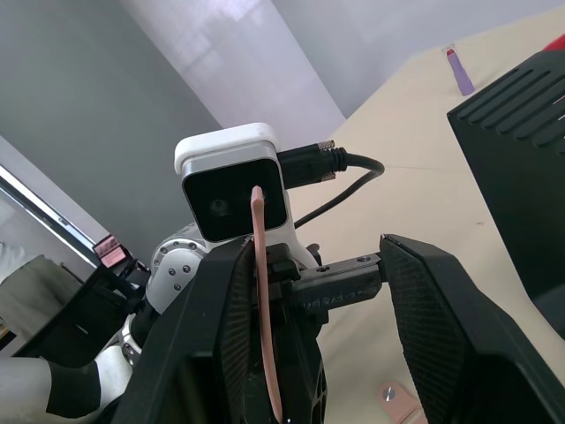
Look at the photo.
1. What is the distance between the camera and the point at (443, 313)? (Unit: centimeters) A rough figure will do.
around 6 cm
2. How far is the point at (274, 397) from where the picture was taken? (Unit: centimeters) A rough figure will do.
around 10 cm
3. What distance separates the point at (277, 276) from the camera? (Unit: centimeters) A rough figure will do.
around 15 cm
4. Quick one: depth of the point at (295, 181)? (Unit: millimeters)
around 163 mm
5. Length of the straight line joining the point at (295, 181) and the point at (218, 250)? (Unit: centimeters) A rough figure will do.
around 9 cm
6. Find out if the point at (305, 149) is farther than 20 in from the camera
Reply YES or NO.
NO
